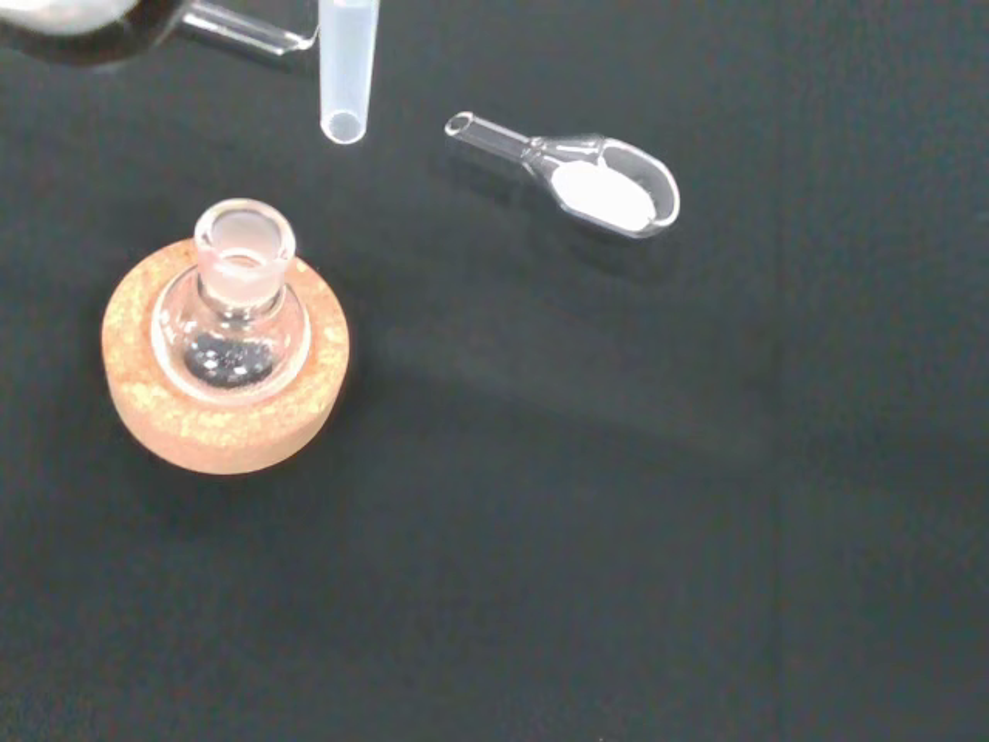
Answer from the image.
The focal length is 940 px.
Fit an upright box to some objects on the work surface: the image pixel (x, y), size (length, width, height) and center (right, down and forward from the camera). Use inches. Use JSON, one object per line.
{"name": "glass weighing funnel", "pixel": [612, 186], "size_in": [4.1, 1.3, 0.7], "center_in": [1.2, -3.4, 16.2]}

